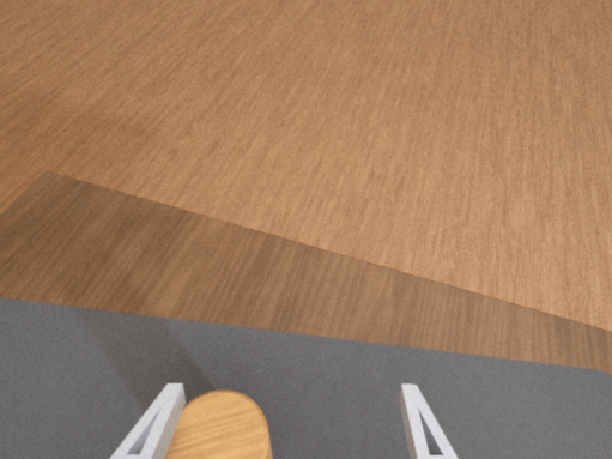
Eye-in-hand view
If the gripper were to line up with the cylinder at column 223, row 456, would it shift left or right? Going by the photo, left.
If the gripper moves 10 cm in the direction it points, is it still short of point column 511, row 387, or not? Nope
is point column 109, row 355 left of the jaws Yep
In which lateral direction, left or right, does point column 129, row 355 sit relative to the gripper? Pretty sure it's left.
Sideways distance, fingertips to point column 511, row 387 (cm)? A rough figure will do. Just about 11 cm to the right.
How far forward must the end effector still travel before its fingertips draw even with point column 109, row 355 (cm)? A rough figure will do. About 8 cm, forward only.
